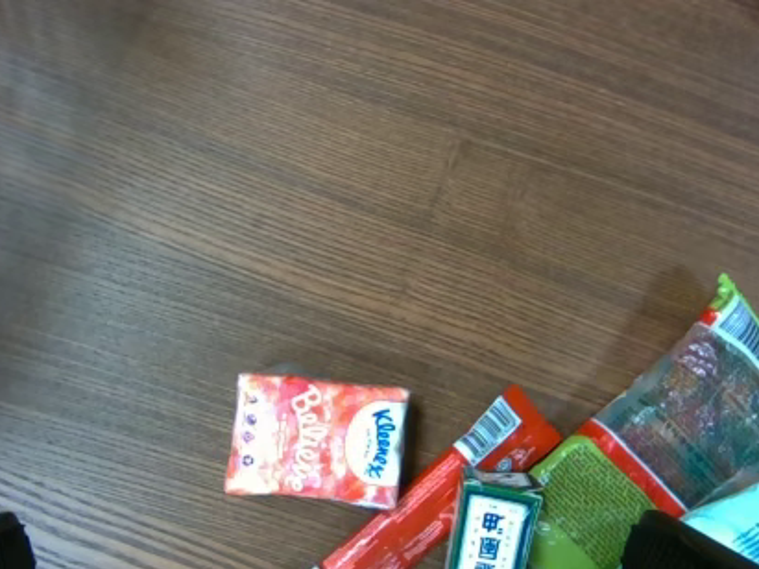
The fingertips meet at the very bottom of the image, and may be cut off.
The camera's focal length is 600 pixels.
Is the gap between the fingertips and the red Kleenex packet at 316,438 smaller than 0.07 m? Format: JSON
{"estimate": false}
